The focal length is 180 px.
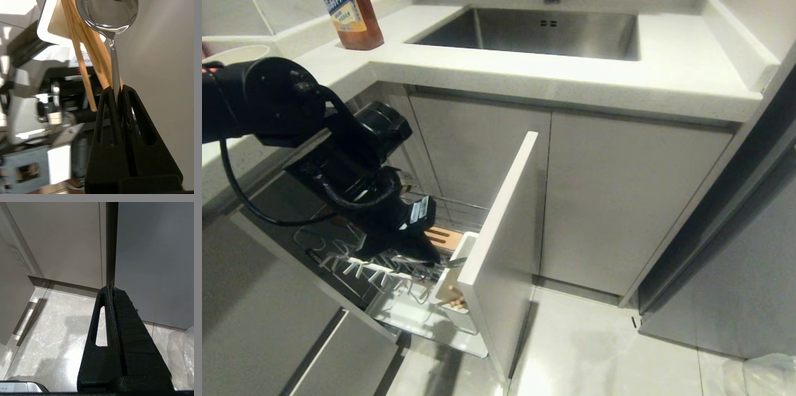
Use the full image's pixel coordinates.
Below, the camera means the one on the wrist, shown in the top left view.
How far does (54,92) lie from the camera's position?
753mm

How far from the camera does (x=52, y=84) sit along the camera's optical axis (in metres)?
0.723

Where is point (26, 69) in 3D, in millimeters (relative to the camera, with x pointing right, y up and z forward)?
(-236, 91, 595)

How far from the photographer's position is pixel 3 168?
0.405m

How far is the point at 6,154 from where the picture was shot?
0.399 metres

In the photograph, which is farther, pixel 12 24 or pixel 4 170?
pixel 12 24

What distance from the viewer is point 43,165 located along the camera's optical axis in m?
0.448

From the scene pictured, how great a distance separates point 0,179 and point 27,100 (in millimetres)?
327

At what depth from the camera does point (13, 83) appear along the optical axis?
2.083ft

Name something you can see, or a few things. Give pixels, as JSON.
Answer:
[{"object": "metal spoon", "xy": [108, 16]}, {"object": "chopstick", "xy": [92, 51]}]

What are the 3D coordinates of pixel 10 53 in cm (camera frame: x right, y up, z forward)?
(-37.3, 18.5, 77.1)

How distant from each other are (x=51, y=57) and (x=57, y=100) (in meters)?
0.255

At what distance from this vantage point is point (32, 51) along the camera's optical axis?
0.583 metres

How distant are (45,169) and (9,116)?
0.372m

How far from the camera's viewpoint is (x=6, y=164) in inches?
15.94

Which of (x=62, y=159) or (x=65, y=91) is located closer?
(x=62, y=159)

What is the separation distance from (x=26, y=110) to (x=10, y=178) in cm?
32.8
